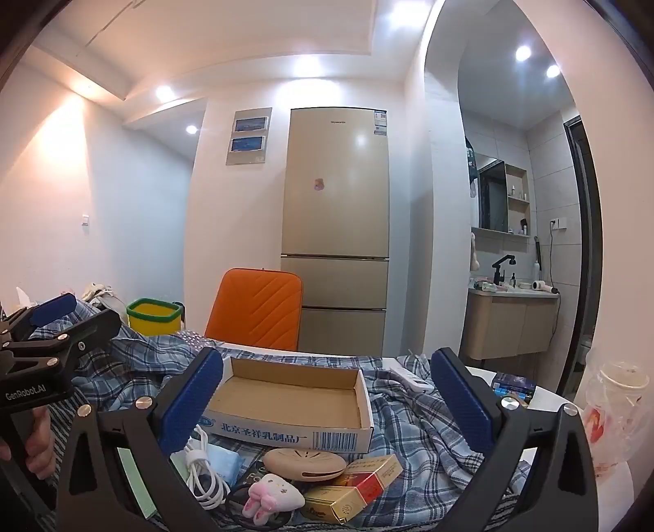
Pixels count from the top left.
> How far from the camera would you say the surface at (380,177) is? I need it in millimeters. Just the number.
1158
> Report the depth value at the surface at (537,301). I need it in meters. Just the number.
1.195
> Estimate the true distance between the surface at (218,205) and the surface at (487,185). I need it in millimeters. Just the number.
2080
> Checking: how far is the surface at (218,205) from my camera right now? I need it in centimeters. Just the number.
172.7
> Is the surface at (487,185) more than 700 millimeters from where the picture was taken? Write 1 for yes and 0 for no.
1
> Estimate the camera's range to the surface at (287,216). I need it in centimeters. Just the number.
119.4
